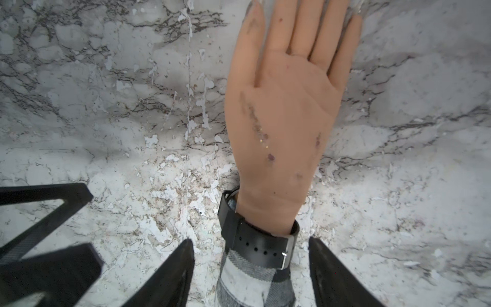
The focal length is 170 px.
gripper centering move for the sleeve	Right by 0 cm; down by 4 cm.
the watch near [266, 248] forward separation from fingertips along the approach axis	1 cm.
the watch horizontal side vs hand	Right.
